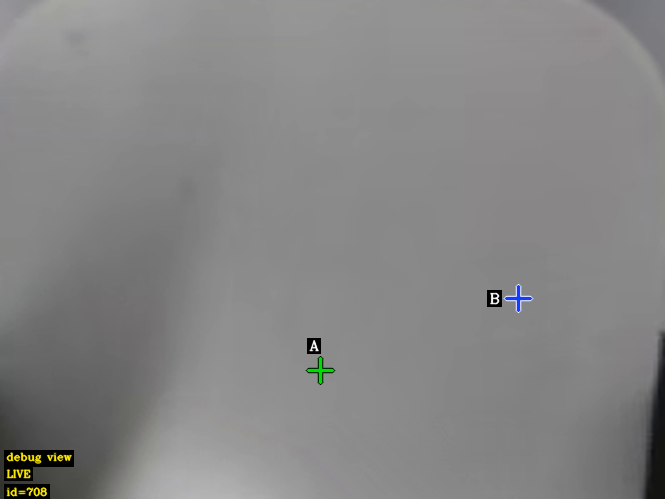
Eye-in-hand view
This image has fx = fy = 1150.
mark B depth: 100 mm
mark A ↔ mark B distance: 18 mm
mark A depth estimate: 101 mm
